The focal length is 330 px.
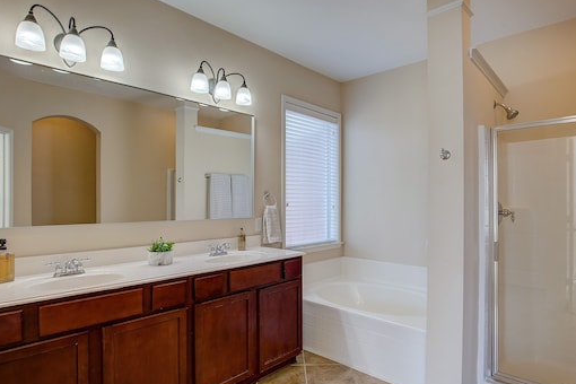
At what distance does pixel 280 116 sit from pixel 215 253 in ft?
4.77

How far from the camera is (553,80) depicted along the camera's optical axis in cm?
252

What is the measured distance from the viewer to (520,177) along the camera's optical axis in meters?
2.32

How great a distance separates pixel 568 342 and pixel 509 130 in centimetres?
153

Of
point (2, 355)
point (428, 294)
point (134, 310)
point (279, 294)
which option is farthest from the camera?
point (279, 294)

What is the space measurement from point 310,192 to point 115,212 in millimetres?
1935

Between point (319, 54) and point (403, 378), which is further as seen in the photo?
point (319, 54)

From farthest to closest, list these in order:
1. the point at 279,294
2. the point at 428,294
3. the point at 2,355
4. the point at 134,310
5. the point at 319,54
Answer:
the point at 319,54
the point at 279,294
the point at 428,294
the point at 134,310
the point at 2,355

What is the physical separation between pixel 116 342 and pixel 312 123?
2671 millimetres

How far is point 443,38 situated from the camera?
1.97 meters

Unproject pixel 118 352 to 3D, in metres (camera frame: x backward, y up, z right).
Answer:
(-1.65, -0.79, -0.83)

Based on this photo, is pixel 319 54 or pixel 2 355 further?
pixel 319 54

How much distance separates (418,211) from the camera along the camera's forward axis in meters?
3.22

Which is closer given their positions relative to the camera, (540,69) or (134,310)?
(134,310)

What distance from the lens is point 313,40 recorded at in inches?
114

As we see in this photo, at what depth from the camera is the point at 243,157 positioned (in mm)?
2868

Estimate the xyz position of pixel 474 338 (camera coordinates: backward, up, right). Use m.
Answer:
(-2.06, -0.94, 1.21)

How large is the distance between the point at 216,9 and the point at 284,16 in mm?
496

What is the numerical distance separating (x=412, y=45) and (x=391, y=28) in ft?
1.27

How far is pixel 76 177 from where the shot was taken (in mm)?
2025

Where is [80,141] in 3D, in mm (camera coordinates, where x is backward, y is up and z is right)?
(-2058, 299, -1235)

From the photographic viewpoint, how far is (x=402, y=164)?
3.36 m

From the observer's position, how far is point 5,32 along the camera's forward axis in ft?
5.97
